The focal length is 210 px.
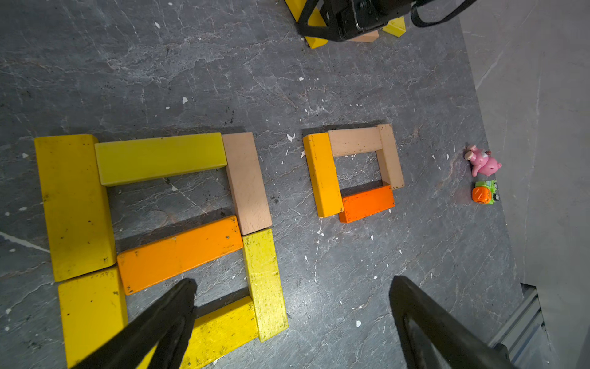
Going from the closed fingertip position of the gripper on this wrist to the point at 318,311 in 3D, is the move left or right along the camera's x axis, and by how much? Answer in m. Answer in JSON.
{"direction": "right", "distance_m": 0.027}

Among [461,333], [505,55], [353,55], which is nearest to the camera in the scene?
[461,333]

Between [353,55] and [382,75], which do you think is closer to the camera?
[353,55]

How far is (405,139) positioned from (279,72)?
227 millimetres

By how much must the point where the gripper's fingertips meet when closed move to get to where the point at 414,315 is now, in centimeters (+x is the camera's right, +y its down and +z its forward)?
(4.5, -0.2, -1.8)

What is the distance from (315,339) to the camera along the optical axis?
22.0cm

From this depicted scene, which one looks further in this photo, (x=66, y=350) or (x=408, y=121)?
(x=408, y=121)

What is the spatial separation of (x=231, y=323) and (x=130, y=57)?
9.04 inches

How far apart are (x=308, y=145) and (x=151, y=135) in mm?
151

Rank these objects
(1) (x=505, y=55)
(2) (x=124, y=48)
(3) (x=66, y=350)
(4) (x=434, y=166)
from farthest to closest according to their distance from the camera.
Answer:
(1) (x=505, y=55) > (4) (x=434, y=166) > (2) (x=124, y=48) > (3) (x=66, y=350)

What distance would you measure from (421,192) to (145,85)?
386 mm

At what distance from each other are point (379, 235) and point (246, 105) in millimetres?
232

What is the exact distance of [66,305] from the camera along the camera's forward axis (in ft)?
0.434

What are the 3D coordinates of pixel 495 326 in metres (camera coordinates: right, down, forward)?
(0.378, 0.265, 0.387)

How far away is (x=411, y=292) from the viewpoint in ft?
0.266

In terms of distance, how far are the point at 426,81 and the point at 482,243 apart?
31.7 centimetres

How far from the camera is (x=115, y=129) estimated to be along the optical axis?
0.546 feet

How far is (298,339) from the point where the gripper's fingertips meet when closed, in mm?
159

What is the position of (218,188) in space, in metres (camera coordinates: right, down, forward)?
(-0.072, 0.011, 0.196)

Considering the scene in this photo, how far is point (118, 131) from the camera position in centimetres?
16.8

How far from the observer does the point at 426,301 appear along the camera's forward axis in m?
0.077

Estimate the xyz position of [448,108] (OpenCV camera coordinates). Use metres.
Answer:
(0.311, -0.128, 0.415)

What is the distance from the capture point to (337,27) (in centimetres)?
21.4

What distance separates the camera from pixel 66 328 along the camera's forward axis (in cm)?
13.1

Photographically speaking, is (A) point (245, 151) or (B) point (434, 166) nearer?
(A) point (245, 151)

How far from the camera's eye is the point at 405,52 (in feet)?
1.220

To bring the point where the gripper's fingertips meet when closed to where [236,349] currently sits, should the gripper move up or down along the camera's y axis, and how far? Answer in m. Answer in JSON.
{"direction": "down", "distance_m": 0.095}
